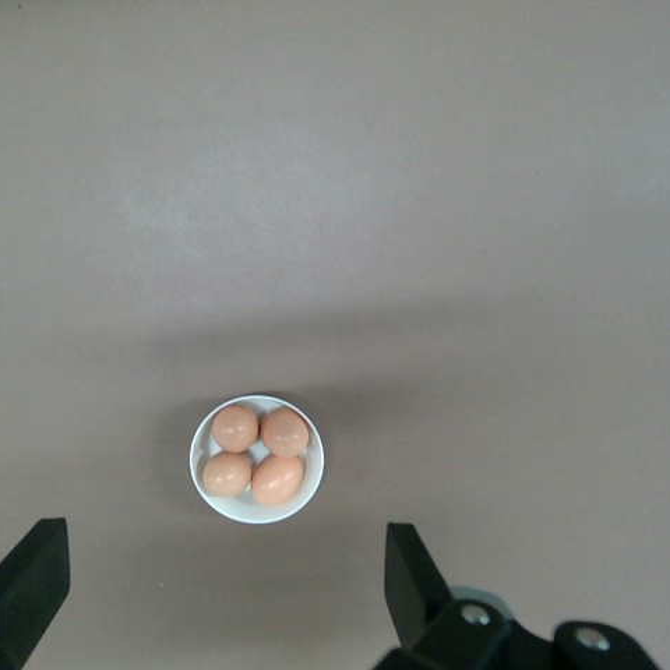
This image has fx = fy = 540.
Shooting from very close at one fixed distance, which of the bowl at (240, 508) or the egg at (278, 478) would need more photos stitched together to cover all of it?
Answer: the bowl
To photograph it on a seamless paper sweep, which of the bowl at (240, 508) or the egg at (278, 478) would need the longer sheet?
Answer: the bowl
